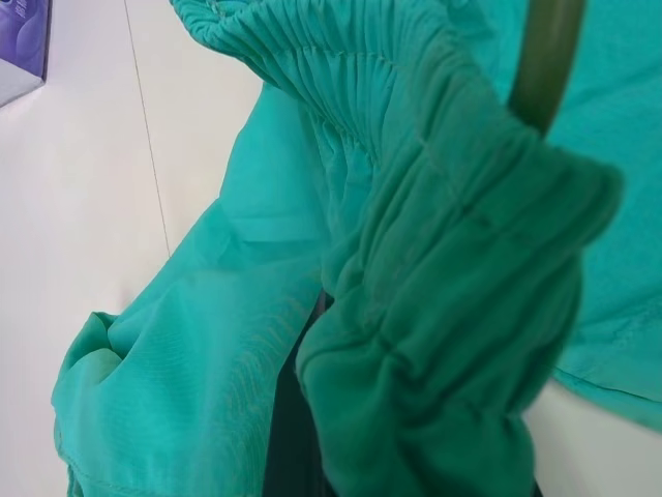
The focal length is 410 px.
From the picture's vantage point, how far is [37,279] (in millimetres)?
289

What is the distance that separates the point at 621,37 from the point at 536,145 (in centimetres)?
9.9

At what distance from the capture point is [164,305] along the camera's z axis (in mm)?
127

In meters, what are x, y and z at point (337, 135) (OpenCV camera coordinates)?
(0.002, -0.028, 0.099)

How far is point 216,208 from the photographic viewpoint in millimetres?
161

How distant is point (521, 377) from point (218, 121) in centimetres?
21.0

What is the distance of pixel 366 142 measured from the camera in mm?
89

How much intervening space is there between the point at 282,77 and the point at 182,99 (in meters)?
0.186

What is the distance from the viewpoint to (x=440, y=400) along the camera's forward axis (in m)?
0.074

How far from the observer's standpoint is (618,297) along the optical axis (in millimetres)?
118

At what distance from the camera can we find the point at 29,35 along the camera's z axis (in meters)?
0.325

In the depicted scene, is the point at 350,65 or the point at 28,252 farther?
the point at 28,252

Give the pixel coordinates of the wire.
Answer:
(544,58)

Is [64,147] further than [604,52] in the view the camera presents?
Yes

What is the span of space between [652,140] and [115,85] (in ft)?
1.022

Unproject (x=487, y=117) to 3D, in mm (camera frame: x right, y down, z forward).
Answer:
(29, -24, 74)

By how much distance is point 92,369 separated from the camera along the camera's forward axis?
13.7 cm
